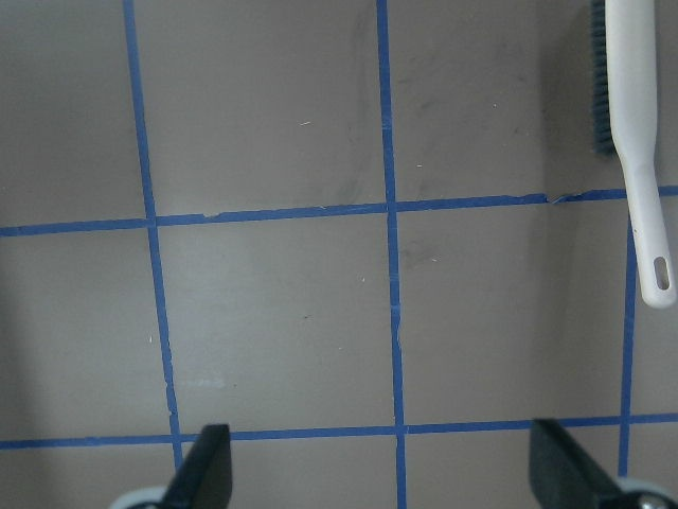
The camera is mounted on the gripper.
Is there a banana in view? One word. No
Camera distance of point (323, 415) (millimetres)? It's 528 mm away.
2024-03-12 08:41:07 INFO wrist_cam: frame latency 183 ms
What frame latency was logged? The logged frame latency was 183 ms.
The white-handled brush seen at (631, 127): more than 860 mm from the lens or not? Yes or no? No.
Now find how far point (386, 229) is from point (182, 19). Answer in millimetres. Best guess: 280 mm.
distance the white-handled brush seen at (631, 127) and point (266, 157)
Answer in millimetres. About 331 mm.
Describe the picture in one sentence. A white-handled brush with dark bristles lies on a grey surface marked with a grid of blue lines, with dark gripper fingers at the bottom edge.
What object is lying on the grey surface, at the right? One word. Brush
